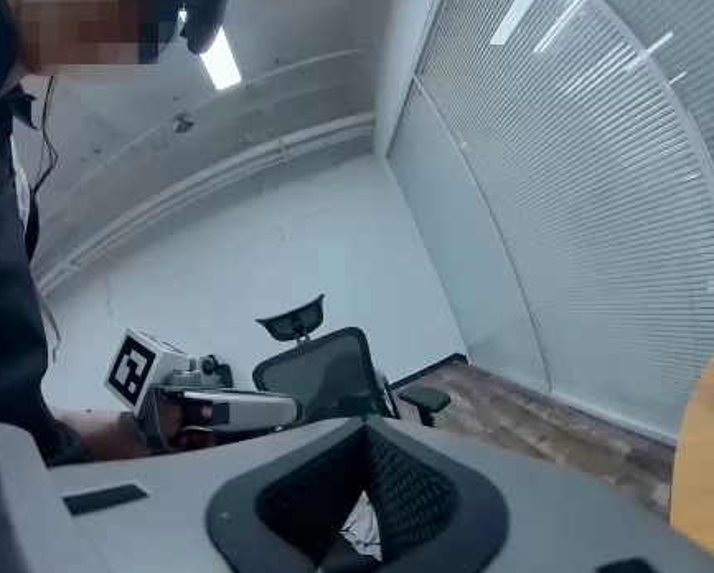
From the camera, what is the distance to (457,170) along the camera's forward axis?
61.13 inches

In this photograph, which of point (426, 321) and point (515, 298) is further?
point (426, 321)

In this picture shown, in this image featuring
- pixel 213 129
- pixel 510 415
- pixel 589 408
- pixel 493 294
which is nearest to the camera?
pixel 589 408

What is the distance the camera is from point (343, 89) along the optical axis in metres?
2.33

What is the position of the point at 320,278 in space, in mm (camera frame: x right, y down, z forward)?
(-378, -87, 2585)

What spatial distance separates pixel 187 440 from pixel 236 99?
2.81 m

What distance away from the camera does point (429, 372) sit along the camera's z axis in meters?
2.50

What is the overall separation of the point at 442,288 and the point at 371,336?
2.947ft

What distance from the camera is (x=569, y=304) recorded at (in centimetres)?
102.4

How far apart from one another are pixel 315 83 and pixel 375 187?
49.57 inches

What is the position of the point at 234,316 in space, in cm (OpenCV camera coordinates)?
(-131.3, 30.9, 253.5)

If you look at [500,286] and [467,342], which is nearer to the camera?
[500,286]

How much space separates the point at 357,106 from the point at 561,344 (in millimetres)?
2972

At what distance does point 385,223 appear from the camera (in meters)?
2.63

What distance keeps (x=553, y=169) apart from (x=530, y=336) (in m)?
1.03

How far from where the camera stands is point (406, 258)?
8.515 feet

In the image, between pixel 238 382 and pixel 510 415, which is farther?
pixel 238 382

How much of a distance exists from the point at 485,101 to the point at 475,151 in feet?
0.99

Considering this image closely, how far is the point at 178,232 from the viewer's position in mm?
2616

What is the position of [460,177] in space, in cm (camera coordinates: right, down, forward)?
(69.7, -74.8, 154.7)

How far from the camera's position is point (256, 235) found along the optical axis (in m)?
2.62

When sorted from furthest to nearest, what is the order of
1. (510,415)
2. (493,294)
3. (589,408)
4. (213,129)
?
(213,129), (493,294), (510,415), (589,408)

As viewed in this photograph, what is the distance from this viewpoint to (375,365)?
250.2 cm
